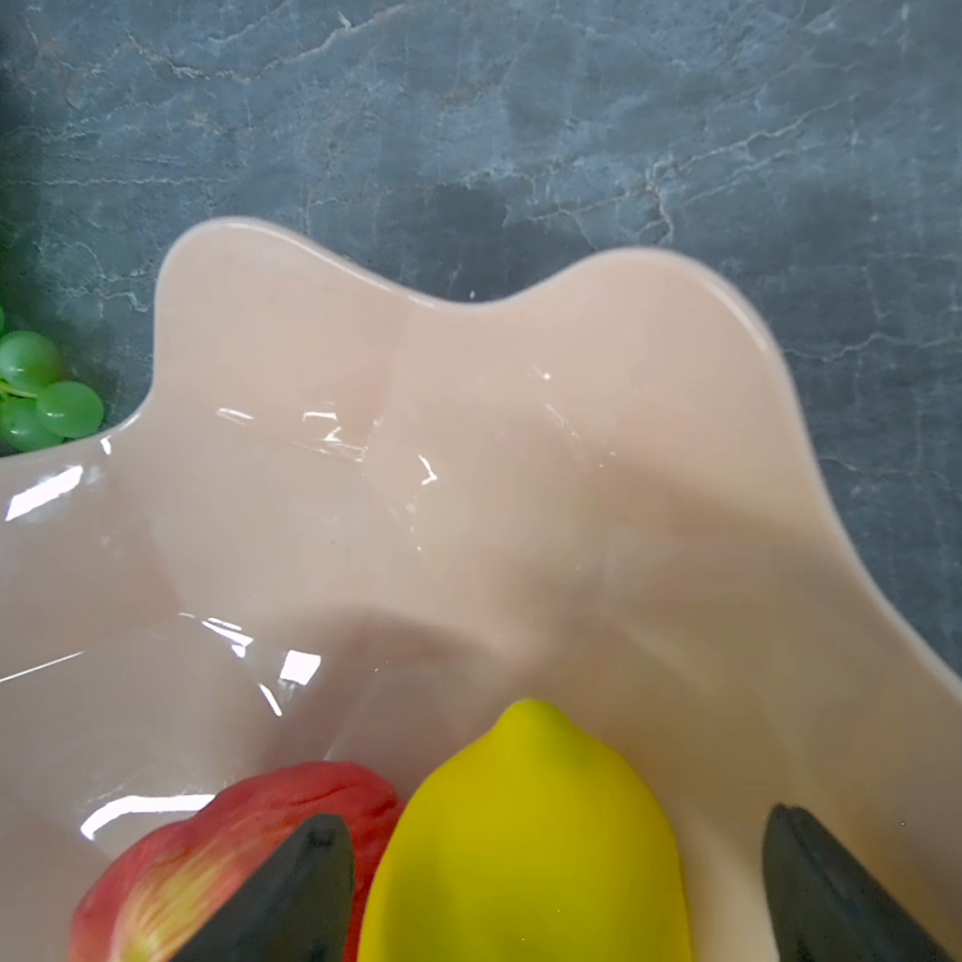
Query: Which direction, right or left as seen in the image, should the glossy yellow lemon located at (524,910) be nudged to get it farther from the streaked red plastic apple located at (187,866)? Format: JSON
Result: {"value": "right"}
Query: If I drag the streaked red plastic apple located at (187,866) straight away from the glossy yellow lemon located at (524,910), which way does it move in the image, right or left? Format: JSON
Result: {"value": "left"}
